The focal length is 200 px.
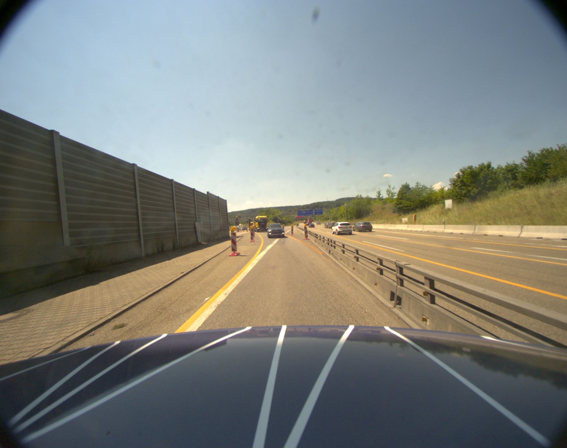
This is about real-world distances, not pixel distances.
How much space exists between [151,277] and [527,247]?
18.1 m

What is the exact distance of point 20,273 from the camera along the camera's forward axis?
217 inches

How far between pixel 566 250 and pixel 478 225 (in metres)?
12.3

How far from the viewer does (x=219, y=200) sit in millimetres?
27449

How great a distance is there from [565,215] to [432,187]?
46.8 m

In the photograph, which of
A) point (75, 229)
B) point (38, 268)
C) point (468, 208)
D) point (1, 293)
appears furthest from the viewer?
point (468, 208)

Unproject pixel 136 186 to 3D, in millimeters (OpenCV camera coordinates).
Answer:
(-8501, -2274, 11459)

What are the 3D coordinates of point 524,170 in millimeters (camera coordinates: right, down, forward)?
(38356, -8964, 31806)

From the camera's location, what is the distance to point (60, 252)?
23.2 ft

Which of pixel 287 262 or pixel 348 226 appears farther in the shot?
pixel 348 226

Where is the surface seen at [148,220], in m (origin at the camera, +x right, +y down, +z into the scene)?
(-8.42, -0.34, 12.28)

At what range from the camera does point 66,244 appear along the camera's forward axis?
292 inches

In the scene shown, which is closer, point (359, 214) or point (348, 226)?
point (348, 226)

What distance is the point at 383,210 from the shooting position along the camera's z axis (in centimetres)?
6888

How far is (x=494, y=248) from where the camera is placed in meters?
10.8

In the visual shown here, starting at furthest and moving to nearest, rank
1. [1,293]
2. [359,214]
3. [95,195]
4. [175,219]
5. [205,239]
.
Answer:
[359,214], [205,239], [175,219], [95,195], [1,293]

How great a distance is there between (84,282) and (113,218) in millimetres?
3926

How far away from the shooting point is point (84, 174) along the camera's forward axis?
8.47 meters

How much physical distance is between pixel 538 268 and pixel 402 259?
3741 mm

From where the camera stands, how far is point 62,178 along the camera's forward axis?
24.7ft

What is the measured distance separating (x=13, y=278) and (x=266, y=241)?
51.7 ft

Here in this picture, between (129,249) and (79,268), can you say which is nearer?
(79,268)

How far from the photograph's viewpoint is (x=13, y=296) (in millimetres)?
5275
